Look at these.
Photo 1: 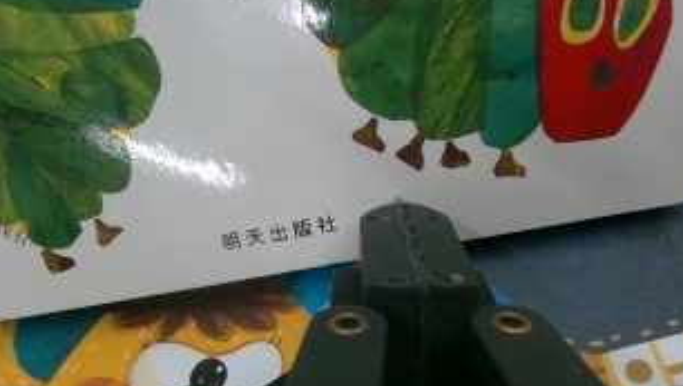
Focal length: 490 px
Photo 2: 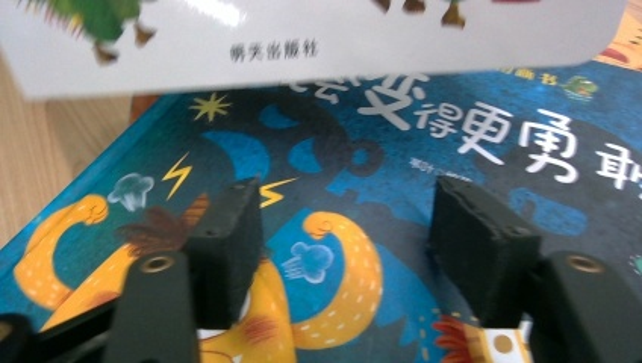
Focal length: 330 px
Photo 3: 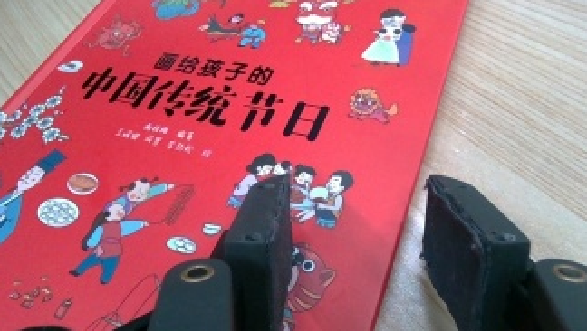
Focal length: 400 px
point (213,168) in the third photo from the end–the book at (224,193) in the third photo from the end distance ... 0.006 m
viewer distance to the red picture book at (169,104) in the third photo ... 0.155 m
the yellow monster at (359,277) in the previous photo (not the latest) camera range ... 0.102 m
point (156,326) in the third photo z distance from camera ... 0.054 m
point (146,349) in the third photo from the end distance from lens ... 0.114 m
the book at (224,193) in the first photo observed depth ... 0.107 m
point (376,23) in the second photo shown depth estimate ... 0.087 m
